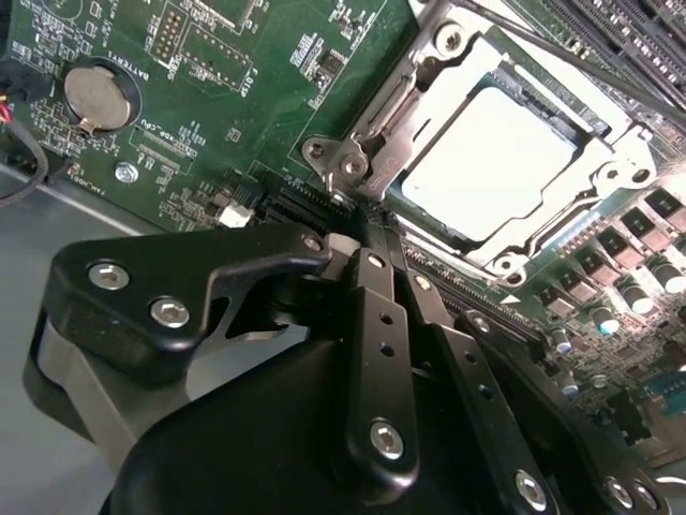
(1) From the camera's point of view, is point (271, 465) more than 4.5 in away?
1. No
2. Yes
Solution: 1
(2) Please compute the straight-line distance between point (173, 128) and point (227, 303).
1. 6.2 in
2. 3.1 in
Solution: 2
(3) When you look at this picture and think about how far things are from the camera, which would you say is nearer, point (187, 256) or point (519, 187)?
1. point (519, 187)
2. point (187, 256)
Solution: 2
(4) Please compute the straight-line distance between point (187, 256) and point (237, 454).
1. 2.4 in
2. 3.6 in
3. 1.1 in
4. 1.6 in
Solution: 4
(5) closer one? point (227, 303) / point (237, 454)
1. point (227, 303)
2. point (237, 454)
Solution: 2
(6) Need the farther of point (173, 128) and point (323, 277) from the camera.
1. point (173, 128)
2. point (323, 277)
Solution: 1
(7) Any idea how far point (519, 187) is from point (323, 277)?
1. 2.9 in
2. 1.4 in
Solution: 1
